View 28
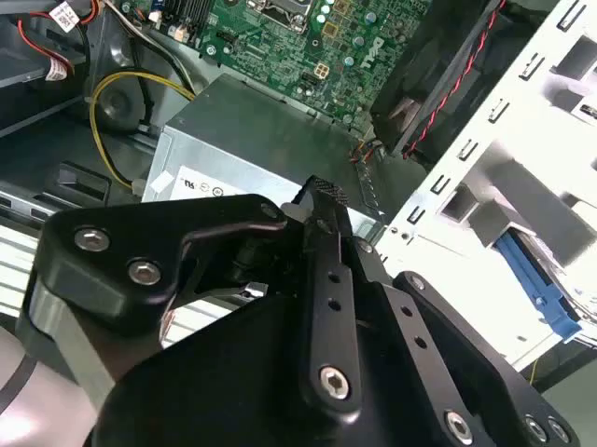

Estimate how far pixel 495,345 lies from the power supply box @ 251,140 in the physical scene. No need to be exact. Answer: Around 19 inches.
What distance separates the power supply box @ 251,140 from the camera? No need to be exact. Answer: Around 9 inches.
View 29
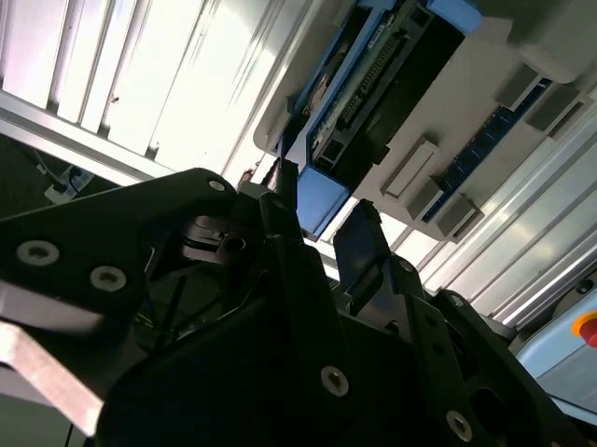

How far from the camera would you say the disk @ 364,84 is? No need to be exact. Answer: Around 5 inches.
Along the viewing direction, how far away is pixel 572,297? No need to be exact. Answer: Around 15 inches.
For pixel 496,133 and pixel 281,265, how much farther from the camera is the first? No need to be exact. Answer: Around 7 inches.
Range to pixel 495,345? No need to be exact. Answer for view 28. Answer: Around 20 inches.
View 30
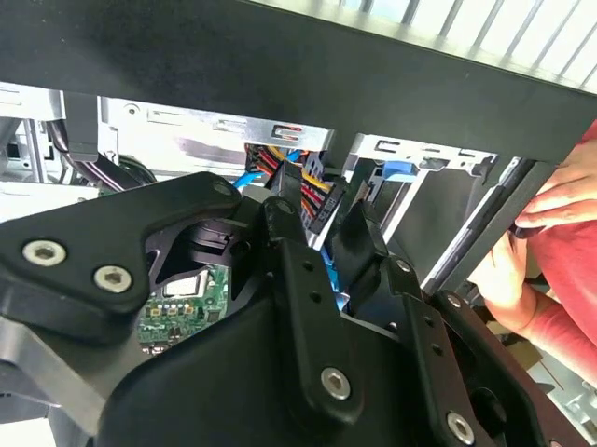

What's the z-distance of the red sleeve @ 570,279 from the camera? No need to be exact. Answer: Around 25 inches.
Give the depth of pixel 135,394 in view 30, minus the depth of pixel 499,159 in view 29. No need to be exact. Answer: -10 inches.
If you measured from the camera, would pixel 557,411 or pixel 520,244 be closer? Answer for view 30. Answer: Pixel 557,411.
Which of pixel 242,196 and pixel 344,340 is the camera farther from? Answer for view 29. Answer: Pixel 242,196.
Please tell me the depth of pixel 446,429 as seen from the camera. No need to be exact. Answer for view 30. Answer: Around 3 inches.
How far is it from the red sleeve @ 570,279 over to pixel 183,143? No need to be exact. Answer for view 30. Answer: Around 27 inches.
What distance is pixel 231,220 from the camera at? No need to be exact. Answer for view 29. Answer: Around 4 inches.
